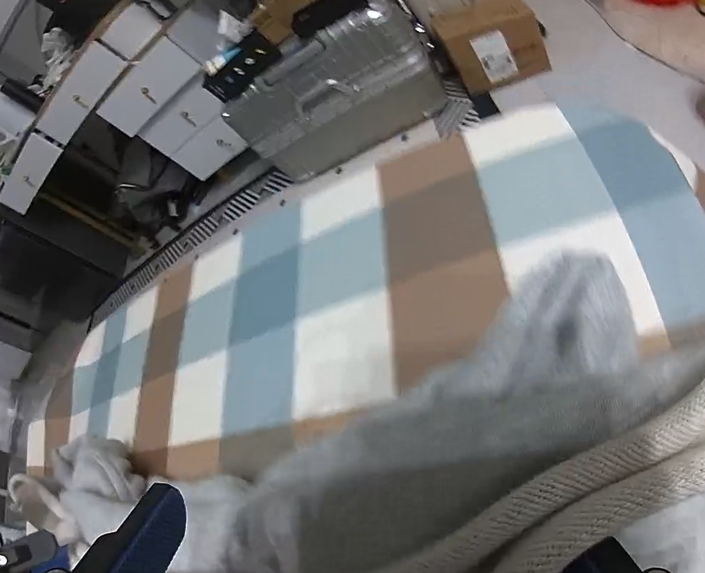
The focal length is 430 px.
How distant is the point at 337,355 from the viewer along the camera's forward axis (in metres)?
0.23

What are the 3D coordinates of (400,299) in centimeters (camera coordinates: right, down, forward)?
(2.5, 0.6, 22.0)

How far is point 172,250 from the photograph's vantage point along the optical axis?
4.763 feet

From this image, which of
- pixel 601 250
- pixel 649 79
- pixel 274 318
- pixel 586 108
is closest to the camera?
pixel 601 250

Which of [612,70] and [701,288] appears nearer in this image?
[701,288]

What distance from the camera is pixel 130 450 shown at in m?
0.31

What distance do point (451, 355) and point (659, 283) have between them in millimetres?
101

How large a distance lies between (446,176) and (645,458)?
191 mm

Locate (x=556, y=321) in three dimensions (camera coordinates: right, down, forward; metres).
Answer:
(0.083, 0.012, 0.158)

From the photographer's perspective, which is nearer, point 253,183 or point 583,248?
point 583,248

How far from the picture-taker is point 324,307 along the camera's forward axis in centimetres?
24.9

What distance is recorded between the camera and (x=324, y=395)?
0.718 ft

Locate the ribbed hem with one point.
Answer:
(657, 440)

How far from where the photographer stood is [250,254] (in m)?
0.32

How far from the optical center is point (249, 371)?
10.42 inches

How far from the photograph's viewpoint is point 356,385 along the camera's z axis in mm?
210

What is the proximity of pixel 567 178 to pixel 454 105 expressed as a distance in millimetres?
836

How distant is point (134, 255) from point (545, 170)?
1.82m
